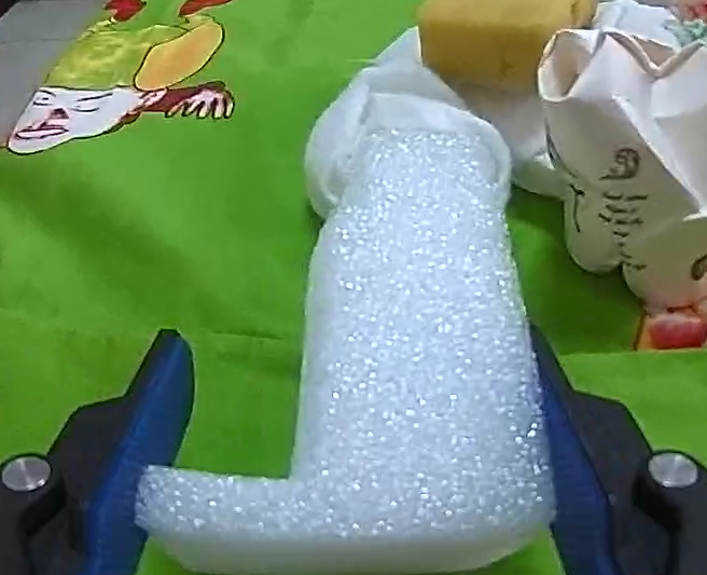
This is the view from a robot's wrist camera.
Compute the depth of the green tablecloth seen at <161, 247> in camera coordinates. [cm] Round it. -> 19 cm
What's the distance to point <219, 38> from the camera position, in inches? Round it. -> 11 in
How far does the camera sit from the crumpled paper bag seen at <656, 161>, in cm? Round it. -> 14 cm
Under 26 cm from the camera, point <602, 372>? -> yes
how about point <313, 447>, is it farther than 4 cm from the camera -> yes
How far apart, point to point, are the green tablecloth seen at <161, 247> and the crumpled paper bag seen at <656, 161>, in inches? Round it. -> 6 in
